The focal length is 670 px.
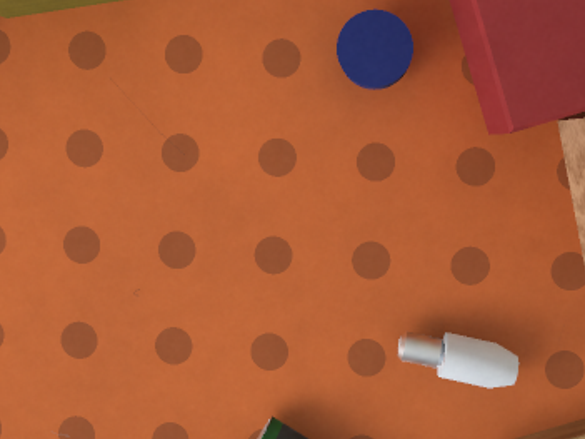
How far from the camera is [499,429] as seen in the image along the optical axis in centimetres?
22.2

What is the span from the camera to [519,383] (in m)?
0.22

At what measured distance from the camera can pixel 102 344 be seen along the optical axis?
0.24 m

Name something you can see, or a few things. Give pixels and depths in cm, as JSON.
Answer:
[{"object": "cap", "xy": [375, 49], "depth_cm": 20.1}, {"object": "plug", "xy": [460, 358], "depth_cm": 20.7}]

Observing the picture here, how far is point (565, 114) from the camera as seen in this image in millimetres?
172

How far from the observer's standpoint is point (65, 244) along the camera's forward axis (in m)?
0.23

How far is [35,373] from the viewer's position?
0.24m

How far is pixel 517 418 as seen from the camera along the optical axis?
221 millimetres

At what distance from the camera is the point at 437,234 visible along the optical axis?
0.22m

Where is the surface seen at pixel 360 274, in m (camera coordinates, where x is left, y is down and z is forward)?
(-0.023, 0.018, 0.222)
